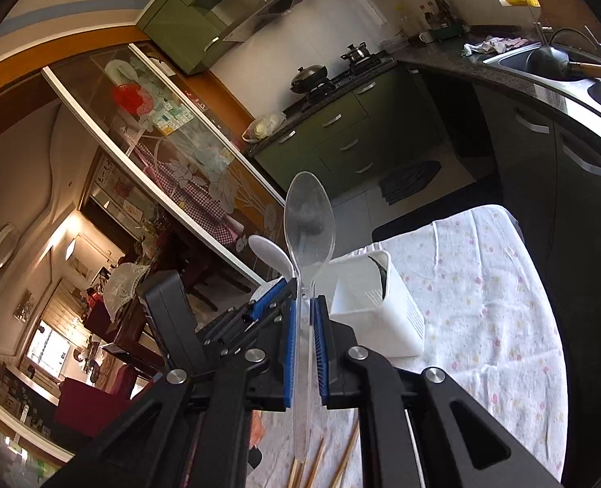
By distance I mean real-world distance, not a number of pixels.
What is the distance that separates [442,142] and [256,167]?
1.453 meters

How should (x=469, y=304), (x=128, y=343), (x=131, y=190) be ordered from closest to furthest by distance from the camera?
(x=469, y=304) → (x=128, y=343) → (x=131, y=190)

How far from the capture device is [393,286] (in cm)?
21.0

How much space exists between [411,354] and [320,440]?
178 millimetres

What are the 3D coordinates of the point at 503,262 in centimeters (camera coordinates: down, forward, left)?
(2.5, 26.9, -28.8)

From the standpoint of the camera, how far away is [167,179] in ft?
3.673

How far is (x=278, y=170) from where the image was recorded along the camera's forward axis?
74.21 inches

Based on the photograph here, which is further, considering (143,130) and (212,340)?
(143,130)

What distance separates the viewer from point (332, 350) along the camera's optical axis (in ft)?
0.269

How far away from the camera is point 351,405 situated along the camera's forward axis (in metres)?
0.066

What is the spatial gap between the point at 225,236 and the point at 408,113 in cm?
144.3

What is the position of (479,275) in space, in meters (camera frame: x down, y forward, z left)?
(0.044, 0.288, -0.254)

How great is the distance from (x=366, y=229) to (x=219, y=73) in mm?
1886

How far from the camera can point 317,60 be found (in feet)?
5.546

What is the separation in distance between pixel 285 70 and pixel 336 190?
1.155 m

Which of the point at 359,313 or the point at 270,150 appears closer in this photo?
the point at 359,313

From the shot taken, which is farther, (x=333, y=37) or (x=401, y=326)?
(x=333, y=37)

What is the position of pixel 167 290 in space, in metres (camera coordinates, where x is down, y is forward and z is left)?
(0.031, 0.147, 0.088)

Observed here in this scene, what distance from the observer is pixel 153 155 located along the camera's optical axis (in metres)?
1.085

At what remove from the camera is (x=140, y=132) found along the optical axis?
1.042 meters

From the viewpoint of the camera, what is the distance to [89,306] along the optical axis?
2293mm

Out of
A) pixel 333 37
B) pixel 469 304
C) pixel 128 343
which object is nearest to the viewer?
pixel 469 304

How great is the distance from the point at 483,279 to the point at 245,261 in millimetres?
1237
